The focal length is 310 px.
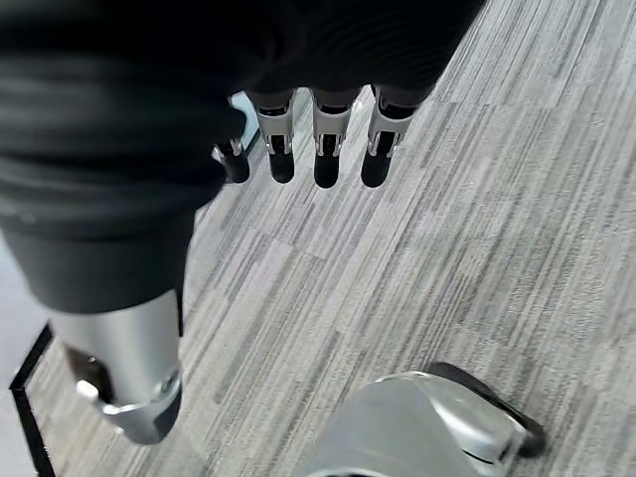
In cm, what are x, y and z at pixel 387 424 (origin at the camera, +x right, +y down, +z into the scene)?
(7.4, 14.9, 27.5)

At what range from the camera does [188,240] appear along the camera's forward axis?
0.256 feet

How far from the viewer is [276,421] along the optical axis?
67.3 cm

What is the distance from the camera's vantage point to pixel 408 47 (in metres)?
0.07

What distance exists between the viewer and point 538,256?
0.52 metres

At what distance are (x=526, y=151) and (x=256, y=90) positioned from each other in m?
0.67

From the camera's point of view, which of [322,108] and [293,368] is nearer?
[322,108]

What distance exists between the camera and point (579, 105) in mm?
569

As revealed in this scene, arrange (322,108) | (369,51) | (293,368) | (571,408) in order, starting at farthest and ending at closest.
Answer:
1. (293,368)
2. (571,408)
3. (322,108)
4. (369,51)

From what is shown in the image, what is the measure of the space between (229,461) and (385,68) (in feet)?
2.70

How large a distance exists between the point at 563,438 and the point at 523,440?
2.15 inches

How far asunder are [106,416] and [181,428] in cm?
86.8

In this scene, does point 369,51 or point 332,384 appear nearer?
point 369,51

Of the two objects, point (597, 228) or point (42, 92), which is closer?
point (42, 92)

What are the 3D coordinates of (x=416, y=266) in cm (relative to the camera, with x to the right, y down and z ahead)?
(22.5, 2.6, 61.9)

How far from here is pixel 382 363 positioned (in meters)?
0.60

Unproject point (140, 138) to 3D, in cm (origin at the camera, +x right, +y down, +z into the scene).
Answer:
(-2.8, -2.0, 5.5)

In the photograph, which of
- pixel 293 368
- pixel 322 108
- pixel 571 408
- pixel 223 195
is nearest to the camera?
pixel 322 108

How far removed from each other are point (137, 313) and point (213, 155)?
39 millimetres

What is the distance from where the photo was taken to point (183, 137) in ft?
0.20

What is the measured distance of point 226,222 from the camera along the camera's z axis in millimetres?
969

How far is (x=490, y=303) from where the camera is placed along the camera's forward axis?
537 millimetres

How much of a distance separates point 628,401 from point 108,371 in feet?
2.07
